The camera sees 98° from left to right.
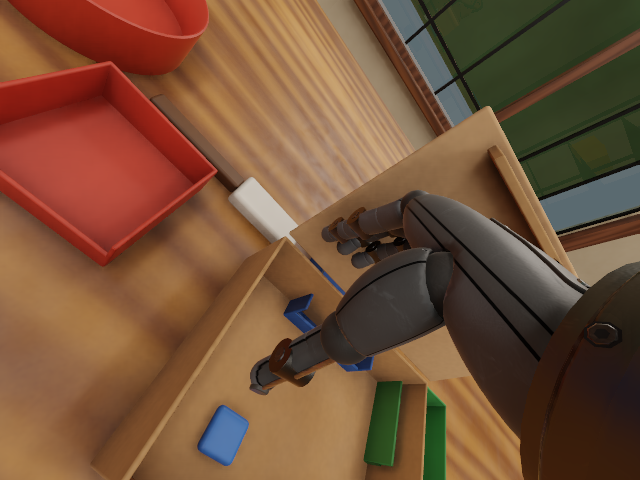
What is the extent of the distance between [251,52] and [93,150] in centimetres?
27.8

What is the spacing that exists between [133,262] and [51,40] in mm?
177

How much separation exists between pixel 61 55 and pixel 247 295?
227 mm

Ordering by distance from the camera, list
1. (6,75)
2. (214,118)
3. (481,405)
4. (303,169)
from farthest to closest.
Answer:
(481,405) > (303,169) > (214,118) > (6,75)

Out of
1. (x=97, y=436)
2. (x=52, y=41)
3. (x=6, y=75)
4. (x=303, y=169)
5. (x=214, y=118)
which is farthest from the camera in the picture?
(x=303, y=169)

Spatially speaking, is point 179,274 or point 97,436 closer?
point 97,436

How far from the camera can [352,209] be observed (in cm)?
19.1

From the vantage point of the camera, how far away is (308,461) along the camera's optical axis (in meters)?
0.228

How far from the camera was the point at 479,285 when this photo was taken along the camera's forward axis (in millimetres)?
64

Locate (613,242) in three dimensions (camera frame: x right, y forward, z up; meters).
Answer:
(1.839, 1.742, -0.016)

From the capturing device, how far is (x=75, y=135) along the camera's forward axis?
191 mm

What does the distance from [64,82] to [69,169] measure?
5.4cm

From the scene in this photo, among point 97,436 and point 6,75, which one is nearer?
point 97,436

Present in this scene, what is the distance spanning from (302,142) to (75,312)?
316mm

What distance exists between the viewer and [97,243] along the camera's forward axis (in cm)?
17.8

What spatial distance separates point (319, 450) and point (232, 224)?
21.3 cm

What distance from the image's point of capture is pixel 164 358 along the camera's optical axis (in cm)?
18.5

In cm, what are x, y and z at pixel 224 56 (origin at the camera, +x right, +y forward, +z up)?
(-11.6, 33.9, 22.4)

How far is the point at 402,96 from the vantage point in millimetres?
1612

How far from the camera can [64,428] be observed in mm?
143

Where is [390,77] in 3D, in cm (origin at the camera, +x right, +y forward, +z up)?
(39.9, 157.2, 91.9)

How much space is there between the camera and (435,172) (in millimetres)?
162

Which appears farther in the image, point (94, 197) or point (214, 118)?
point (214, 118)
